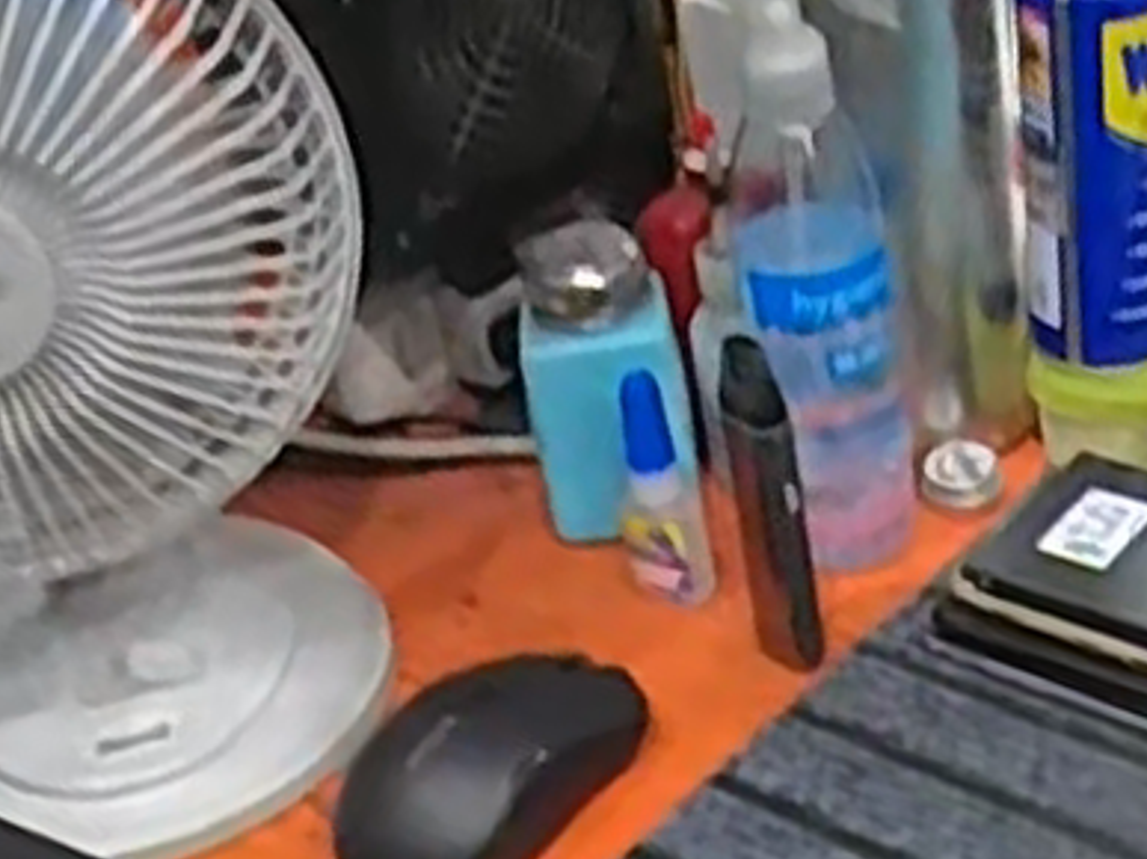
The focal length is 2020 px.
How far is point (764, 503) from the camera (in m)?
0.589
